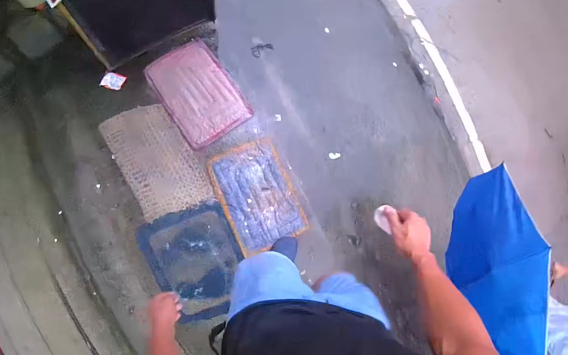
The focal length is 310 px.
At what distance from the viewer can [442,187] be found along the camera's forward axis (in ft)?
5.161

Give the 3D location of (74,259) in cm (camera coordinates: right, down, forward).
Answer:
(-92.2, 33.9, 108.7)

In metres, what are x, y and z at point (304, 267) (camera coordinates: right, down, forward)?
(0.092, 0.403, 1.343)

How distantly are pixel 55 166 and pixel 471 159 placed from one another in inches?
93.32

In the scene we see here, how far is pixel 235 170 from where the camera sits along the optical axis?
1326 mm

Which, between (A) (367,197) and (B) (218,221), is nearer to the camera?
(B) (218,221)

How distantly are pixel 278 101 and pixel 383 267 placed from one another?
94.2cm

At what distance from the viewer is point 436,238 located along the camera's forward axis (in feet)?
5.026

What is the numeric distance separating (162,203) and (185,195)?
0.109 metres

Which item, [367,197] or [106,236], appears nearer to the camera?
[106,236]

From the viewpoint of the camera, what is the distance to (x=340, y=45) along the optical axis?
1.570 metres

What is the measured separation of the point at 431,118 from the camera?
1670 millimetres

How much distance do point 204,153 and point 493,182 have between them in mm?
1146

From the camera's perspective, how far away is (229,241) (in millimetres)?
1278

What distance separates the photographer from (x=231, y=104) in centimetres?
135.5

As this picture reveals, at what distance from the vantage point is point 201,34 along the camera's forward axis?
1346 millimetres

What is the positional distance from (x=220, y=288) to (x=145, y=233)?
40.5 cm

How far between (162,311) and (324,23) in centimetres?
159.6

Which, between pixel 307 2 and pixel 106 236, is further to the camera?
pixel 307 2

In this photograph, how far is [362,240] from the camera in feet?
4.611

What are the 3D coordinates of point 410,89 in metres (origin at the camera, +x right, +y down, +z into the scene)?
(0.733, -0.528, 1.654)
